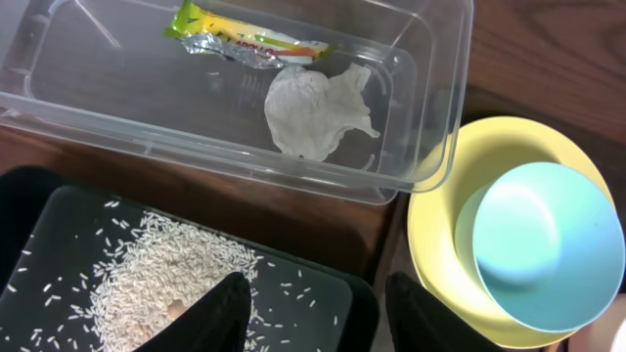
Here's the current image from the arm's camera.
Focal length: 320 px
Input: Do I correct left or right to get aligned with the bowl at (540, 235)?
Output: right
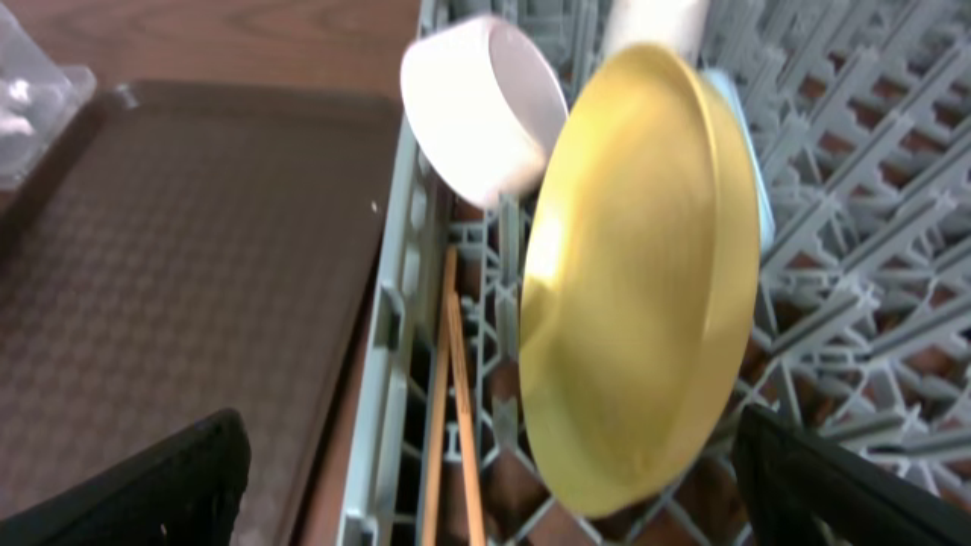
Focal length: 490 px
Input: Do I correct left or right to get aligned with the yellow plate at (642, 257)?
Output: right
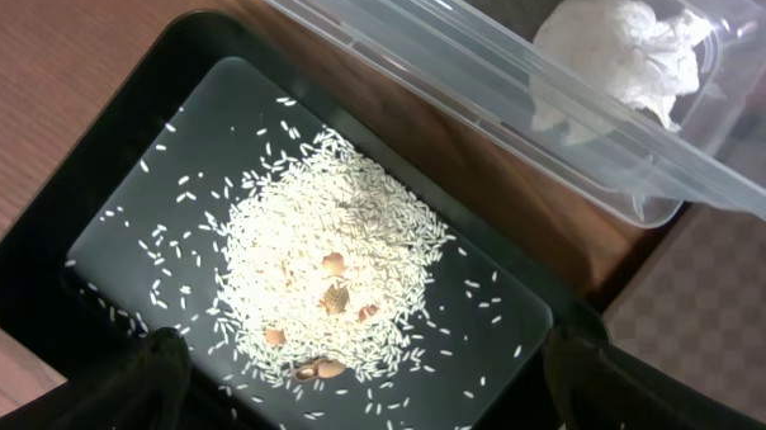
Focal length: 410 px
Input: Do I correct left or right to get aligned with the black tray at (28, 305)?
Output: left
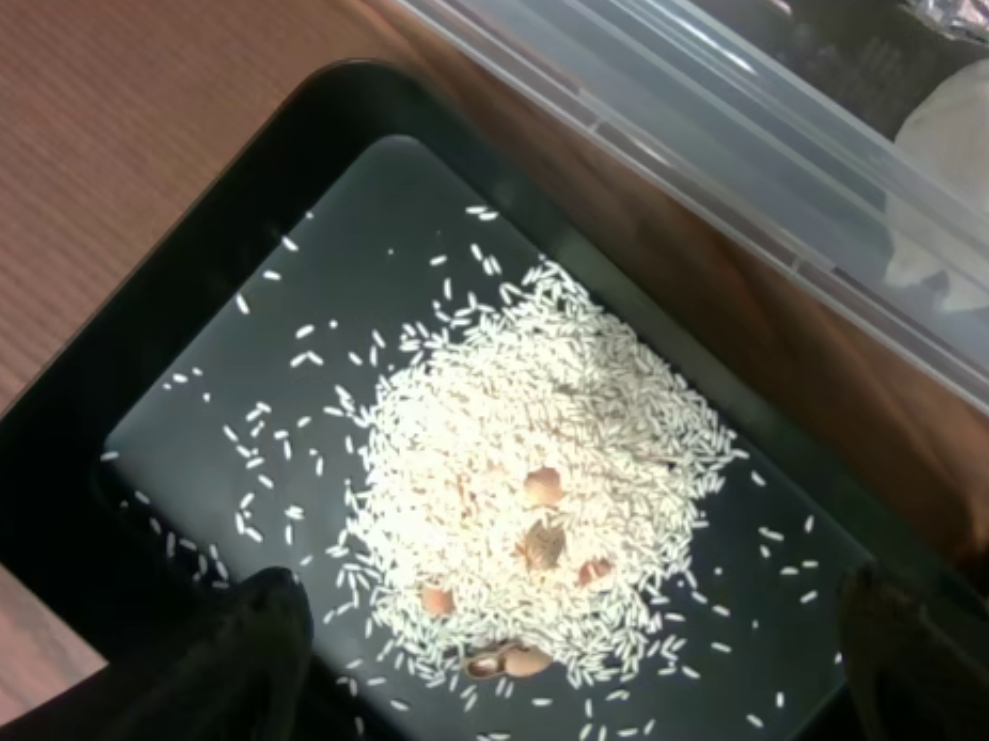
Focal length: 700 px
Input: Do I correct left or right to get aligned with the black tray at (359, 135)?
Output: left
